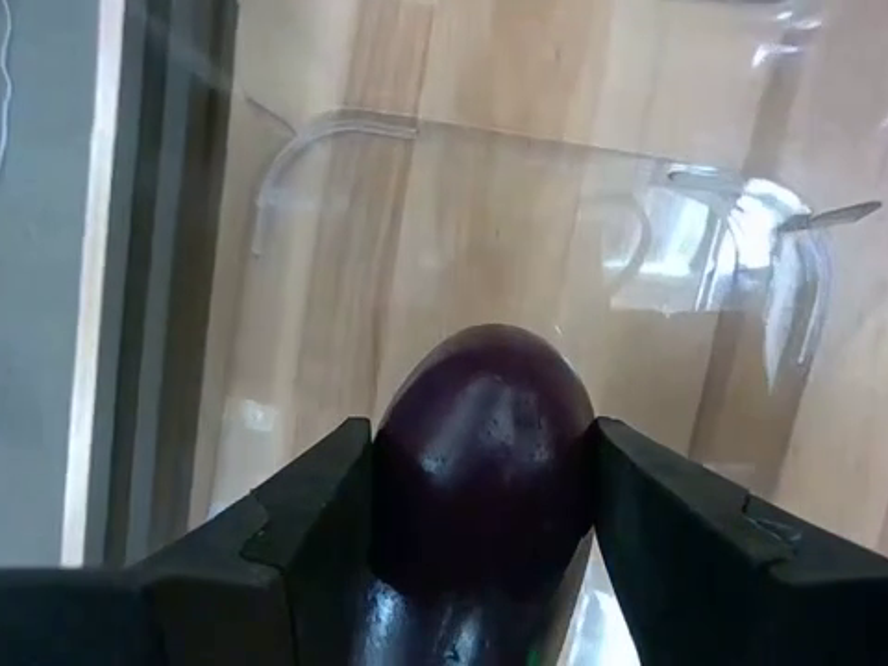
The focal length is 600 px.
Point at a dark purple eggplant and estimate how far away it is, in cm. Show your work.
Position in the image: (481, 452)
Edges: (481, 326), (481, 592)
Size in pixels = 592 - 326 = 266 px
Real size: about 4.6 cm
Distance = focal length * real size / size in pixels = 600 * 4.6 / 266 = 10.4 cm
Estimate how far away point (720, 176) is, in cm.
14.2
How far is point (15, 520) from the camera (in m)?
0.184
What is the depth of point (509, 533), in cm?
9.7
